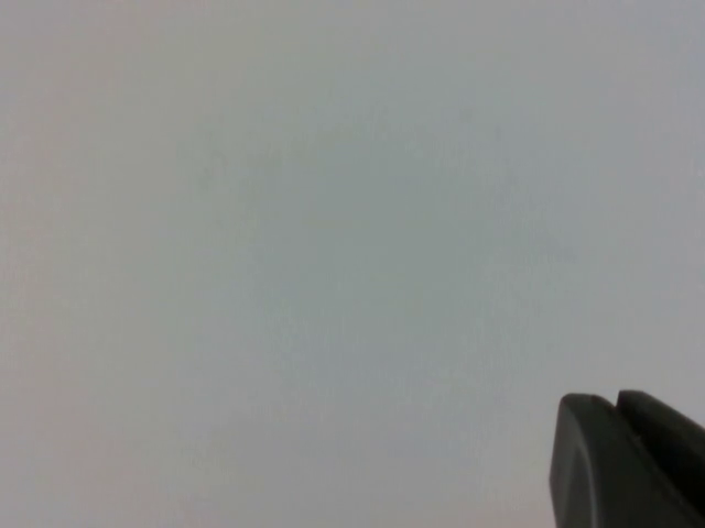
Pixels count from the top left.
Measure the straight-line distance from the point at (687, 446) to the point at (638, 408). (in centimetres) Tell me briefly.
distance from the point at (687, 446) to the point at (638, 408) is roughly 1.4 cm
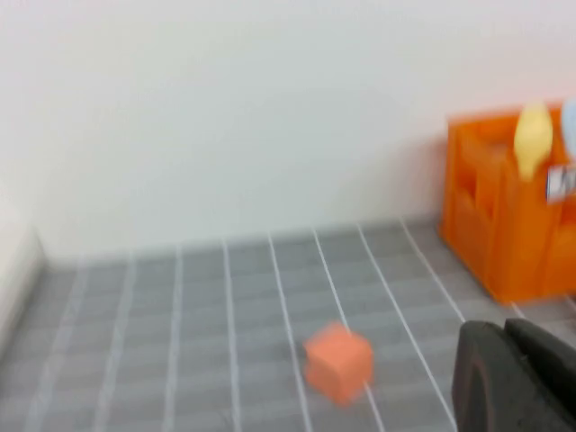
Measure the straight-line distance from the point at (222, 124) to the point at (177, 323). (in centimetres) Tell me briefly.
distance from the point at (222, 124) to the point at (177, 323) is roughly 19.4 cm
